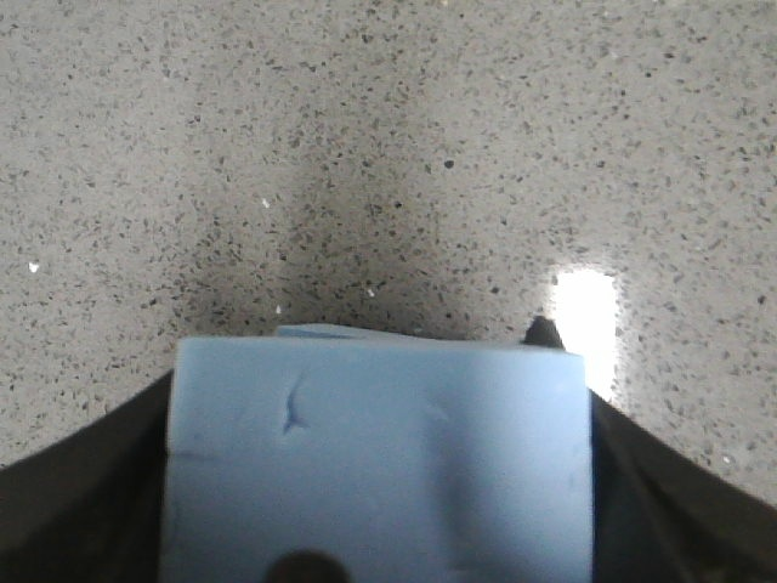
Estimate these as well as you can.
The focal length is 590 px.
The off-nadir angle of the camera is 9 deg.
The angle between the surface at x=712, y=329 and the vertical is 90 deg.
